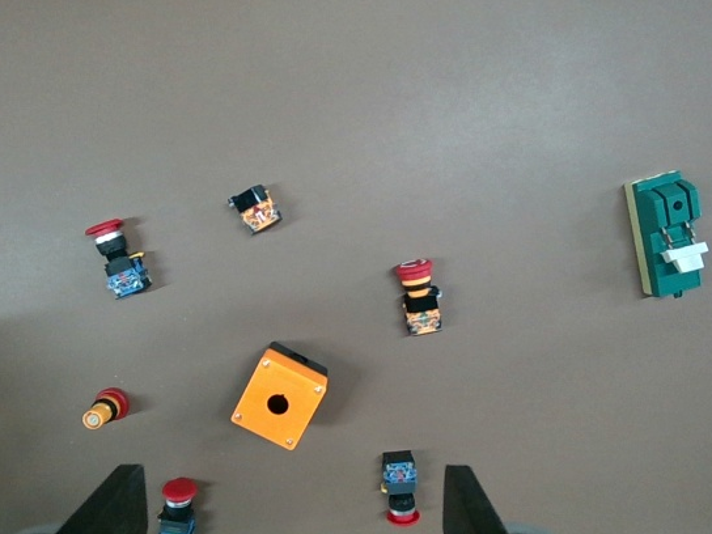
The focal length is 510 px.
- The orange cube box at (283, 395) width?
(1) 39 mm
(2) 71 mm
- 2
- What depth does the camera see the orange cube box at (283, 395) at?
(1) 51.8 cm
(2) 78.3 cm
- 1
